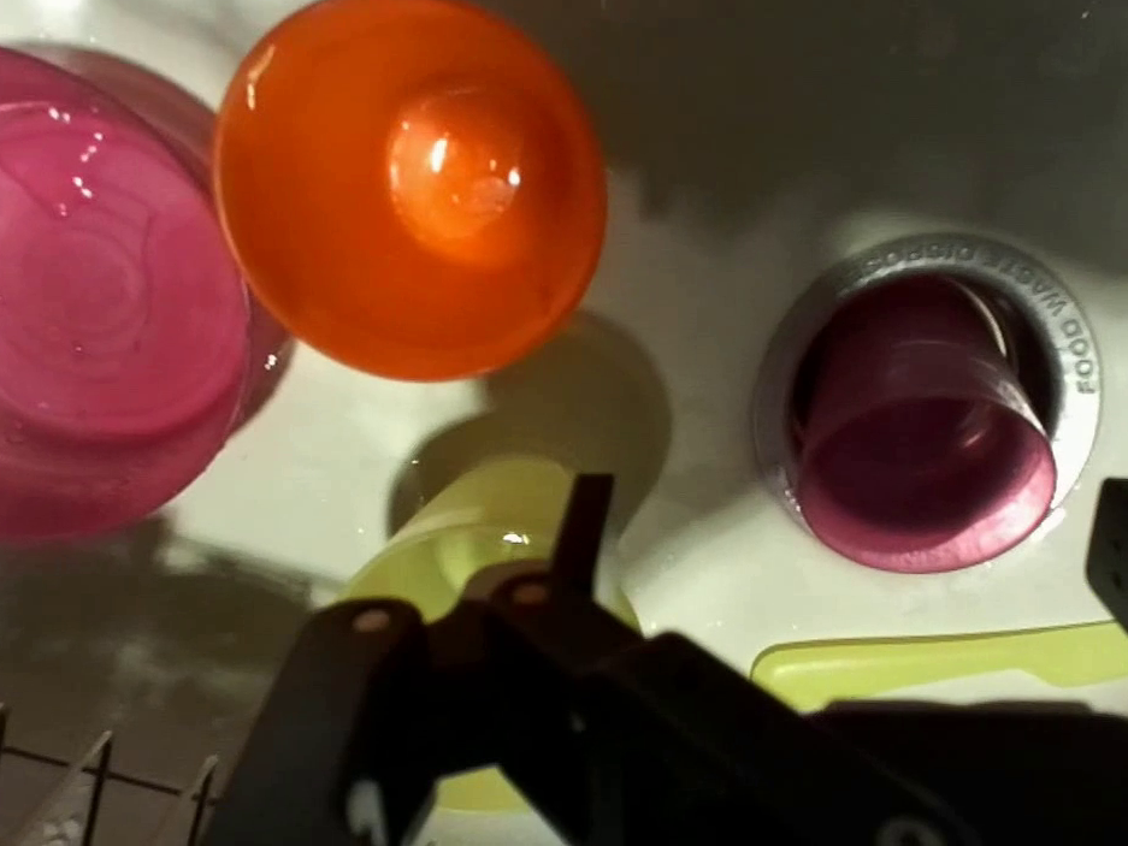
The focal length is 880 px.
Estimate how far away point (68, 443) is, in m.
0.26
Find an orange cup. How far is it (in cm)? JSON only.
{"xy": [407, 161], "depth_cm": 24.7}
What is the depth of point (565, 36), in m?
0.25
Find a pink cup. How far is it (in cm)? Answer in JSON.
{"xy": [926, 480], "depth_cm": 29.6}
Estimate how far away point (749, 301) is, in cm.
27.1
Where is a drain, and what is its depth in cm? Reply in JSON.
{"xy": [1033, 312], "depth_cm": 27.7}
